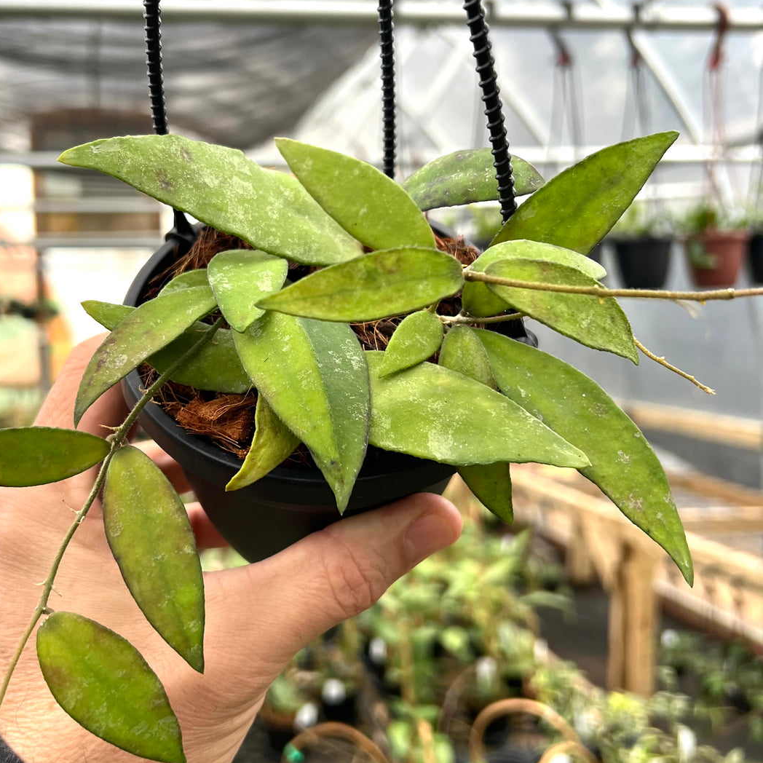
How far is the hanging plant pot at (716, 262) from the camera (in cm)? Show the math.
Edge pixels: (685, 250), (745, 250)
Actual size ≈ 16.6 cm
Size in pixels = 745 − 685 = 60 px
Focal length ≈ 820 px
Distance = focal length × actual size ÷ size in pixels = 820 × 16.6 ÷ 60 = 226.9 cm
